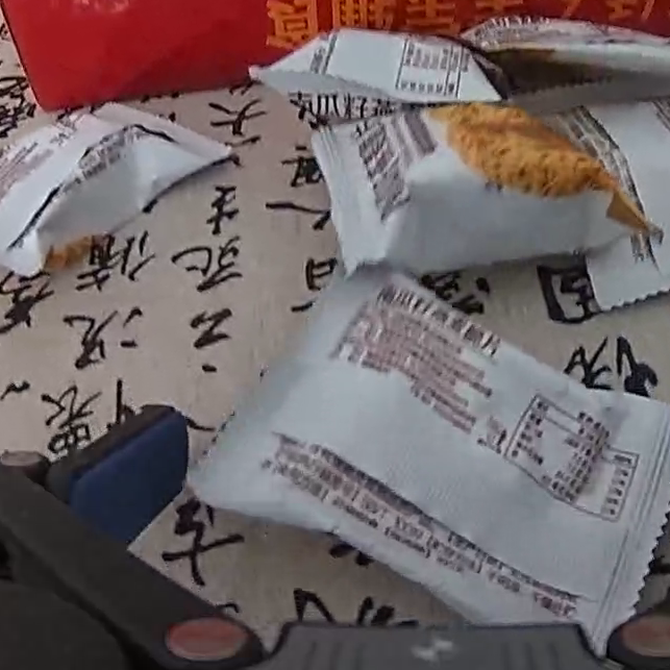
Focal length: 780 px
1. Quick question, how long is the white snack packet at (461,184)? [centimetres] Number only.
6.0
2. Determine the physical width of the white snack packet at (461,184). [centimetres] Number only.
3.6
3. What distance is there between the white snack packet at (461,184) and the red cardboard box at (142,1)? [centimetres] Number only.
12.9
4. Please compare the red cardboard box at (142,1) and the white snack packet at (461,184) and say which is nearer to the camera.
white snack packet
